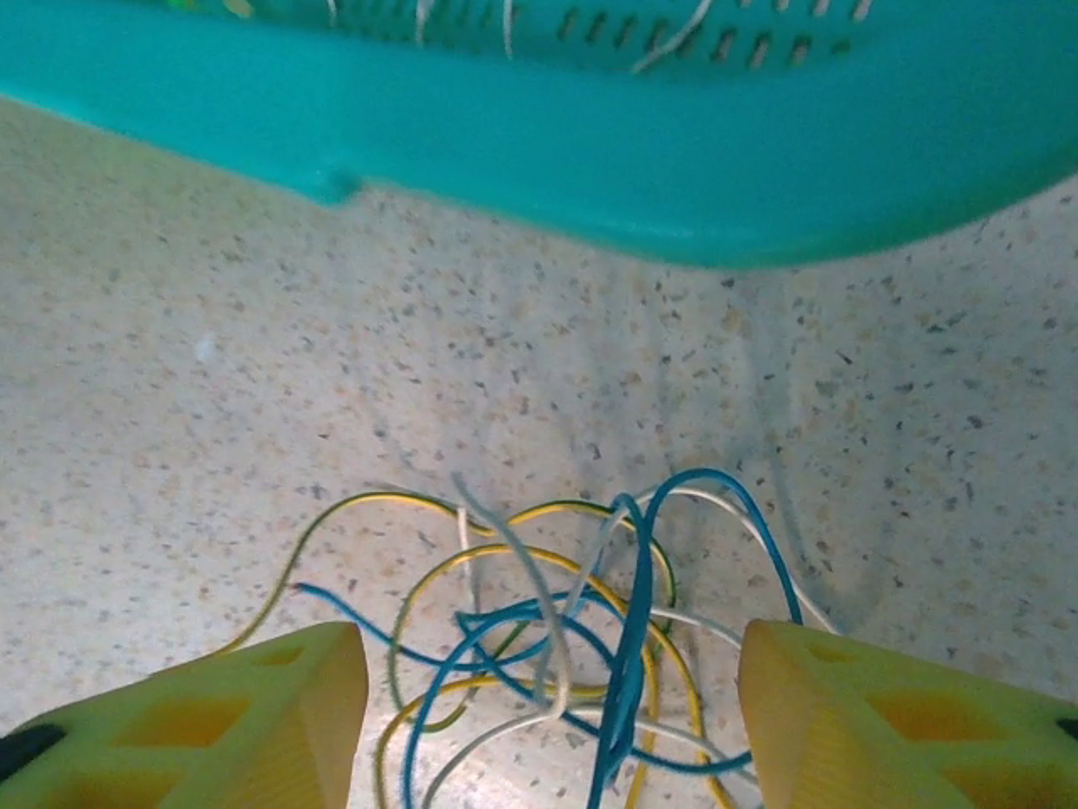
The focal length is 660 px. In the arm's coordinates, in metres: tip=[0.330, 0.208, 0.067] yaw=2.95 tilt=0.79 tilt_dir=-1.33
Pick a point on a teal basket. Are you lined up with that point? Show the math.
Teal basket: pixel (802, 130)
Spot straight below the gripper: (650, 625)
Error right in the picture: about 0.039 m
Error up in the picture: about 0.039 m
Picture right, in the arm's axes = (cos(yaw), sin(yaw)) = (cos(2.95), sin(2.95)) = (-0.982, 0.190)
Picture up, in the arm's axes = (-sin(yaw), cos(yaw)) = (-0.190, -0.982)
Move = error right * picture right + error up * picture up = 0.039 * (-0.982, 0.190) + 0.039 * (-0.190, -0.982) = (-0.046, -0.031) m
New position = tip + move = (0.330, 0.208) + (-0.046, -0.031) = (0.284, 0.177) m
Distance to move = sqrt((-0.046)^2 + (-0.031)^2) = 0.055 m
Lined up (within 0.02 m)? 0.055 >= 0.02, so no
